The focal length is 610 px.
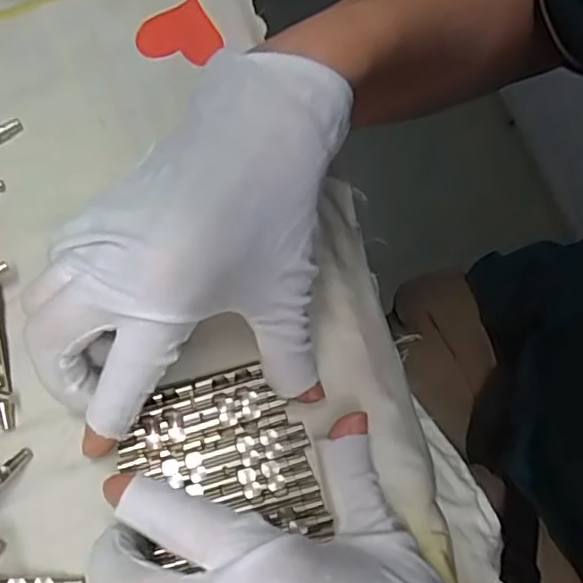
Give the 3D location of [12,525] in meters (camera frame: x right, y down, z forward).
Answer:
(-0.108, 0.090, 0.210)

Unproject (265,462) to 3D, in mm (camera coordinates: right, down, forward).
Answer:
(-10, 67, 227)

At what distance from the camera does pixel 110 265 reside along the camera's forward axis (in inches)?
7.73

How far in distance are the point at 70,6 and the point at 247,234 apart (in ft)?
0.617

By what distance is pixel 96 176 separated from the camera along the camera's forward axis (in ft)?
0.909

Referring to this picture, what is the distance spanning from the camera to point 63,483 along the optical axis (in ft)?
0.715

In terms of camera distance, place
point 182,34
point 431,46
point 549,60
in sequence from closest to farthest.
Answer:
point 431,46
point 182,34
point 549,60

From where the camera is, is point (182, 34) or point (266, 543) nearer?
point (266, 543)

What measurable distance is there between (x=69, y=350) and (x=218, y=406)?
0.212 feet

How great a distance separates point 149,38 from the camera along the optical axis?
309 mm

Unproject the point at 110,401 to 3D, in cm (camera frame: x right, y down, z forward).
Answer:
(-6.2, 3.8, 19.8)

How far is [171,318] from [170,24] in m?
0.182

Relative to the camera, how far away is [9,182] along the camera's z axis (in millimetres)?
270

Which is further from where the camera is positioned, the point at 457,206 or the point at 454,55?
the point at 457,206

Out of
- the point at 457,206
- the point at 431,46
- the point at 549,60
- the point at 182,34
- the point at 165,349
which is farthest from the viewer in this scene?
the point at 457,206

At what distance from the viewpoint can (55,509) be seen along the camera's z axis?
0.705 ft

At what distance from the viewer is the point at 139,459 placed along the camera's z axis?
0.223 m

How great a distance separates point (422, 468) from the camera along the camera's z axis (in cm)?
23.7

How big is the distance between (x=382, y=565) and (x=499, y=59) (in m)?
0.241

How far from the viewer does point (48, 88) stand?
295mm

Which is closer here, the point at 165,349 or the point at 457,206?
the point at 165,349

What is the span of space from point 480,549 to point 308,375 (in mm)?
152

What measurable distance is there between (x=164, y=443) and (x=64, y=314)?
66mm
